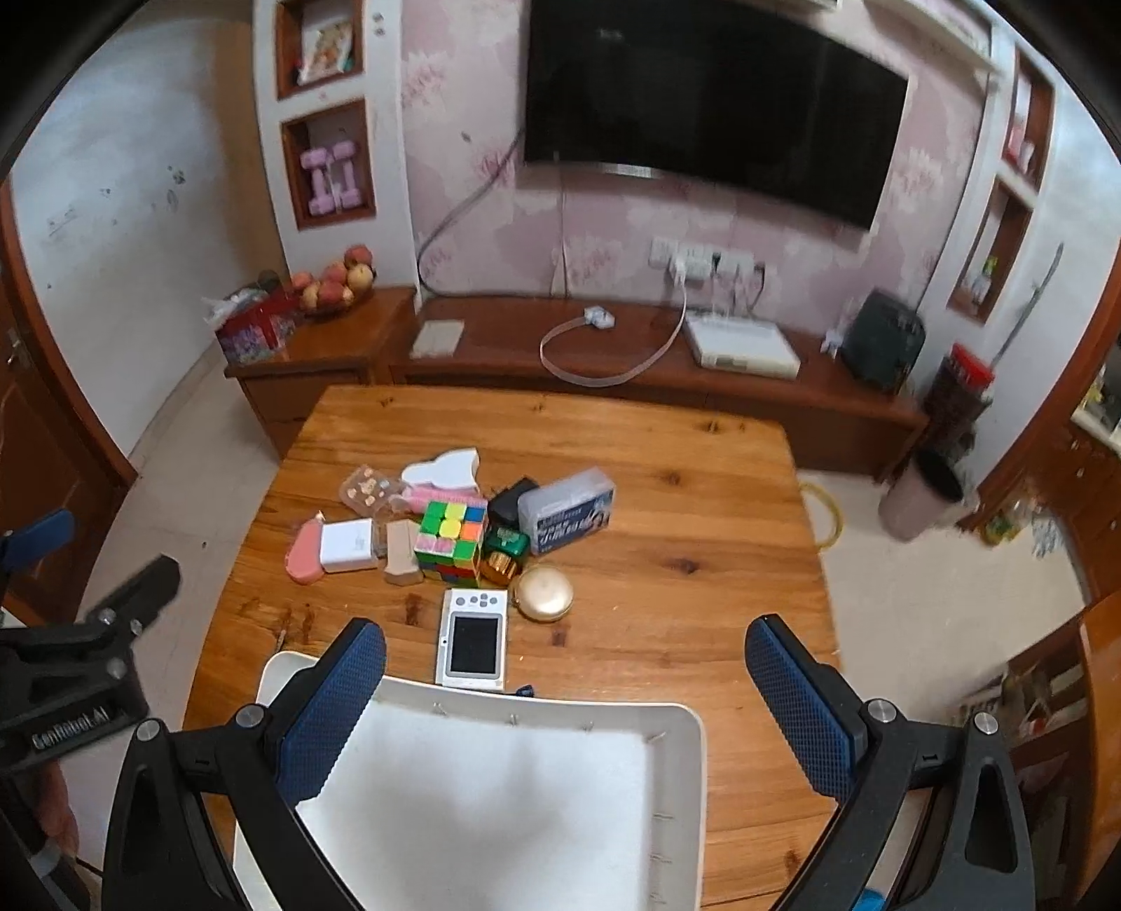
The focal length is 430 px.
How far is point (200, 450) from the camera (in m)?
1.301
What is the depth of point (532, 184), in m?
0.995
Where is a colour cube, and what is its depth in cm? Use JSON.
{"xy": [449, 539], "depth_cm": 35.5}
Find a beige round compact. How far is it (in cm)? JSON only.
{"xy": [543, 589], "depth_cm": 37.0}
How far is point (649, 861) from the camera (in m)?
0.242
